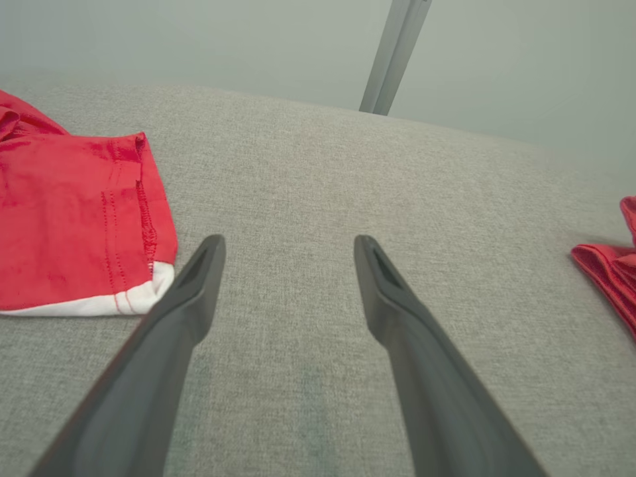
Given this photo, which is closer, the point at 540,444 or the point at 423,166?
the point at 540,444

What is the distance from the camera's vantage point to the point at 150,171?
0.664 feet

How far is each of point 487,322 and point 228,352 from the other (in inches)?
5.42

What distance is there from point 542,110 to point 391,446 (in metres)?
0.822

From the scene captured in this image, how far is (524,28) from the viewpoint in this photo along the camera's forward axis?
60.9 cm

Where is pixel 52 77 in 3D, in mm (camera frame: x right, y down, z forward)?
(-275, -168, 295)

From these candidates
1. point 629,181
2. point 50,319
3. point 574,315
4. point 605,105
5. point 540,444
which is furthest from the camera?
point 605,105

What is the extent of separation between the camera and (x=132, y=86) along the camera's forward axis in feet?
0.996

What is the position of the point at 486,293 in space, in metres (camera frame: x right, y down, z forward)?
(0.097, 0.032, 0.199)

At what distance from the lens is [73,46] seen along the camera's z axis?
1.802 feet

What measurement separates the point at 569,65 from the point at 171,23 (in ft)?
2.522

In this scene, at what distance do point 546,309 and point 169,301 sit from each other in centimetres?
21.2

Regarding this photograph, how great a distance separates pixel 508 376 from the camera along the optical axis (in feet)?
0.548

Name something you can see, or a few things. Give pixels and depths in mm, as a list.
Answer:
- metal post [391,59]: 632 mm

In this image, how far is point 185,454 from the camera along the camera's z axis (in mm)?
114

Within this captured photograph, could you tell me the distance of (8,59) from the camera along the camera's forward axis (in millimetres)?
546

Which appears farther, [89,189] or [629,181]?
[629,181]

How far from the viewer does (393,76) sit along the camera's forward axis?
655mm
